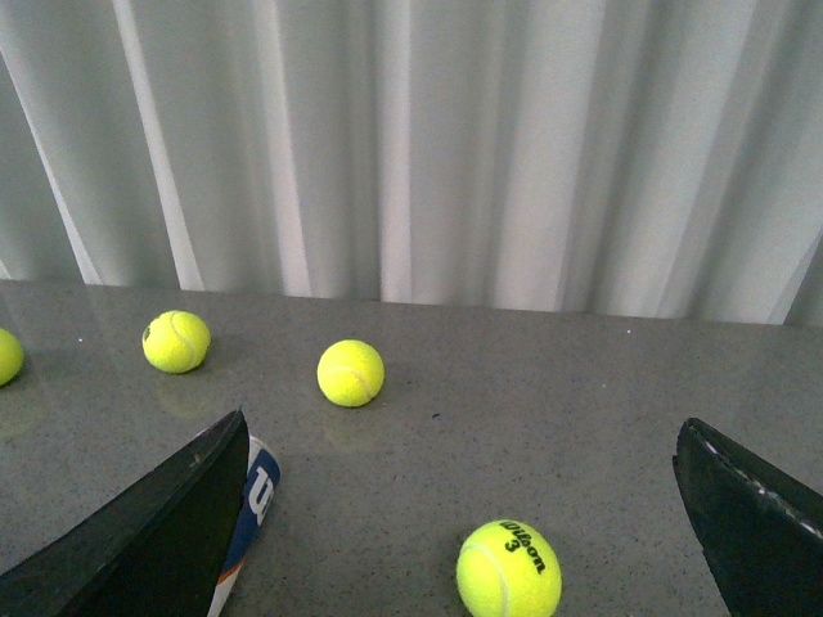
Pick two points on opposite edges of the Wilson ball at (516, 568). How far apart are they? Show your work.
Physical size ≈ 6.5 cm
Edges: (455, 568), (560, 568)
Size in the image = 560 - 455 = 105 px
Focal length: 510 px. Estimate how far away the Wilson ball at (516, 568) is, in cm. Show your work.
Depth = focal length · physical size / size in the image = 510 · 6.5 / 105 = 31.6 cm
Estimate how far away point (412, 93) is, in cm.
57.2
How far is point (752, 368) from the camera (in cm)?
61.1
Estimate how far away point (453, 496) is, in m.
0.433
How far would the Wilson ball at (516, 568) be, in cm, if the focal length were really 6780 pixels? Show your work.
Depth = focal length · physical size / size in the image = 6780 · 6.5 / 105 = 419.7 cm
